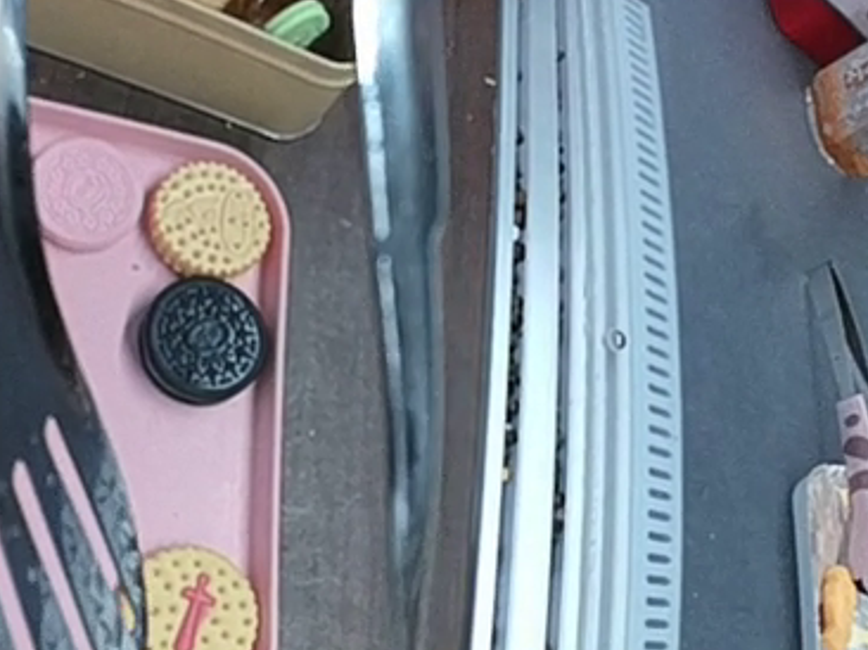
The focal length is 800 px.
For the black disc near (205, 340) to be deleted by the crop, which half of the frame should be trimmed off, right or left? left
Suppose the image is cut down the middle and the two halves trade places. Would the black disc then sit in the left-hand half? no
